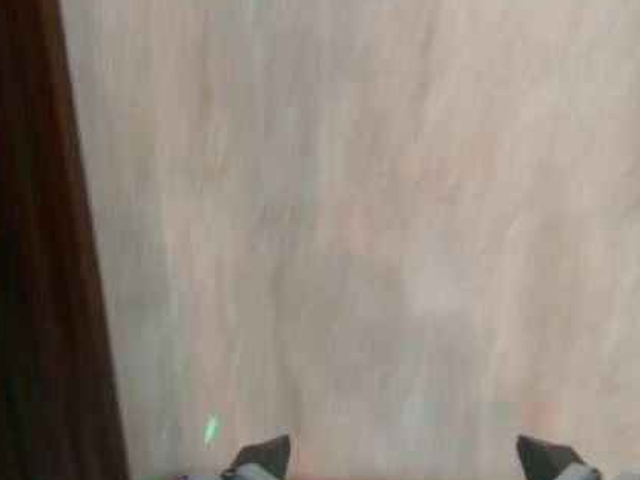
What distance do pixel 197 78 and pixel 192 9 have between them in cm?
2.9

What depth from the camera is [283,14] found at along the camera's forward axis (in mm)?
299

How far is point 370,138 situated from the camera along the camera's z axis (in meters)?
0.312

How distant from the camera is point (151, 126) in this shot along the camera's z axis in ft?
1.075

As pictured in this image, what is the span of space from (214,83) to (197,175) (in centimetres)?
4.5

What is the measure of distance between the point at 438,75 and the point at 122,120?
0.195 m

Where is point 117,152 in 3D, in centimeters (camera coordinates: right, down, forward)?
(-12.5, -4.1, 33.5)

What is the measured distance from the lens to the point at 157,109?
0.324m

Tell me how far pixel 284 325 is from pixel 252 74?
0.127 metres

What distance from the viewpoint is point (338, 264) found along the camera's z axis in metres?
0.337

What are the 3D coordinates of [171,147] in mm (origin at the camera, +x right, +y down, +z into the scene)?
(-91, -43, 330)

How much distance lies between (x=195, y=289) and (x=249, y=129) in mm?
93

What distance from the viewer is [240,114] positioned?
0.319m

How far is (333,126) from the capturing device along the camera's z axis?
1.027 feet

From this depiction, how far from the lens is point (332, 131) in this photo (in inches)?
12.36

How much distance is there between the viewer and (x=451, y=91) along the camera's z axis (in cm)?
29.6

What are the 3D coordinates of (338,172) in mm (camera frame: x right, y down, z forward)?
(13, -32, 320)
